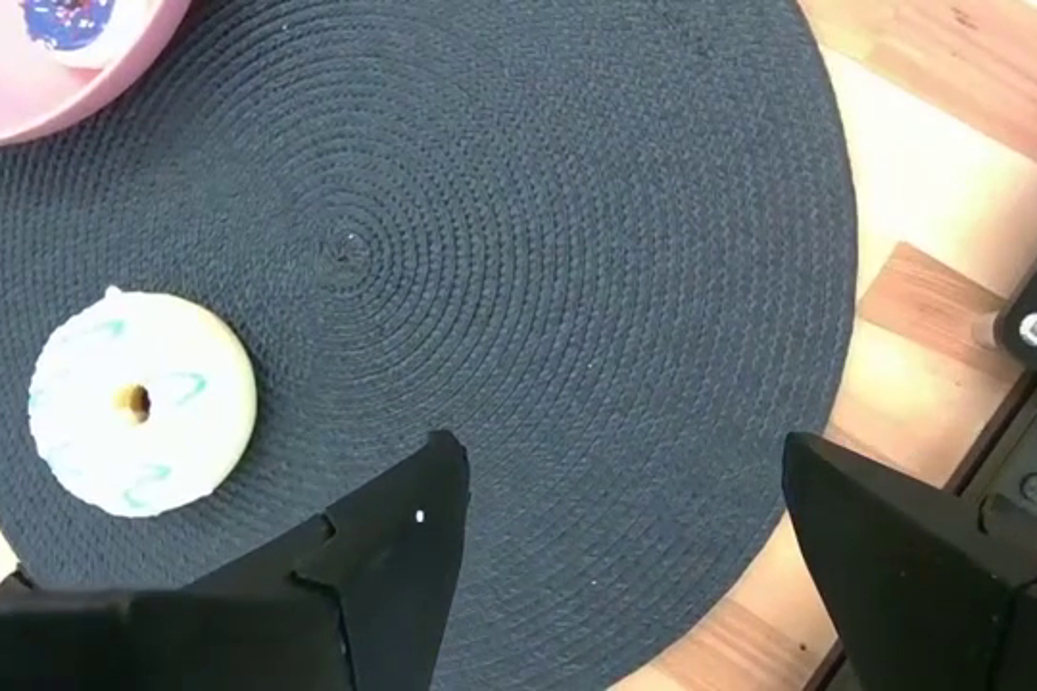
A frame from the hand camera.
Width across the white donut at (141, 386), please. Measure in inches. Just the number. 3.2
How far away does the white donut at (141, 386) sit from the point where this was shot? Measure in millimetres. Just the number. 231
